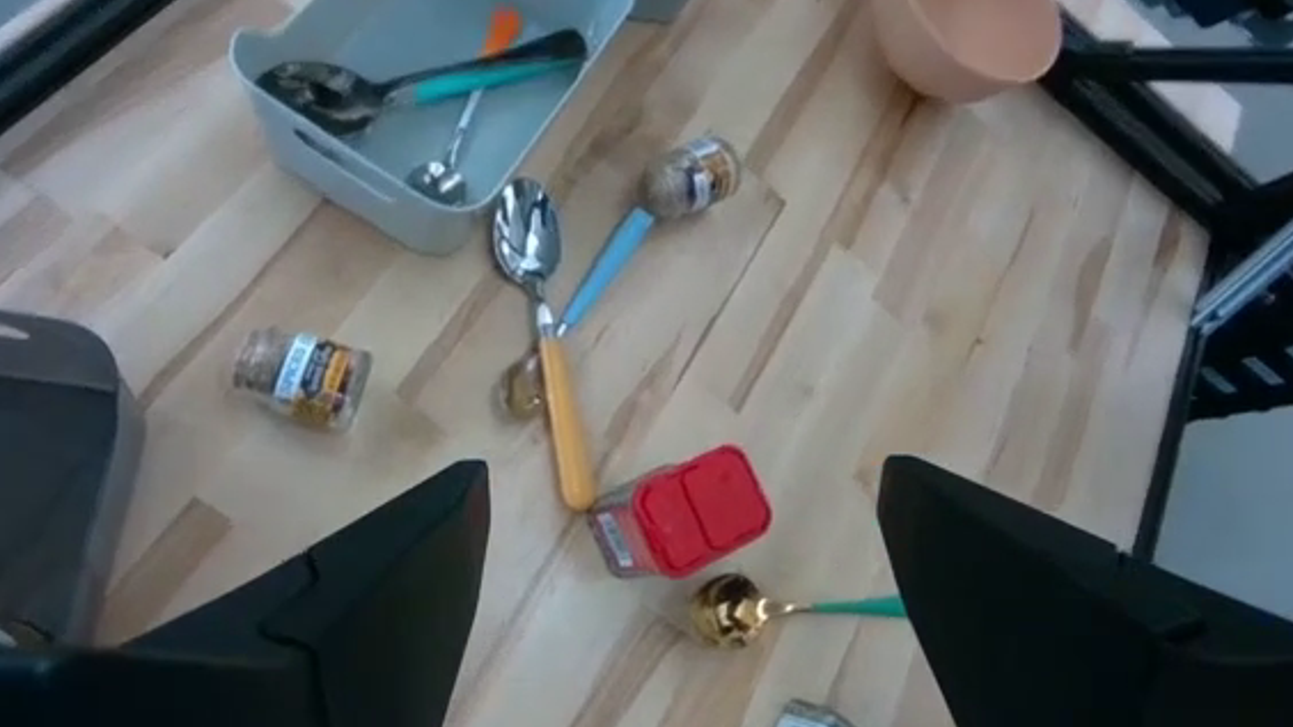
Determine the physical width of the jar at <296, 370>. Use cm. Use a full sentence.
Measured across, the jar at <296, 370> comes to 3.9 cm.
Depth of the jar at <296, 370> from the viewer? Use cm. Use a full sentence.
The distance from the camera to the jar at <296, 370> is 34.6 cm.
What's the span of the jar at <296, 370> along its longest direction? Use cm. Use a full sentence.
At full length, the jar at <296, 370> measures close to 5.9 cm.
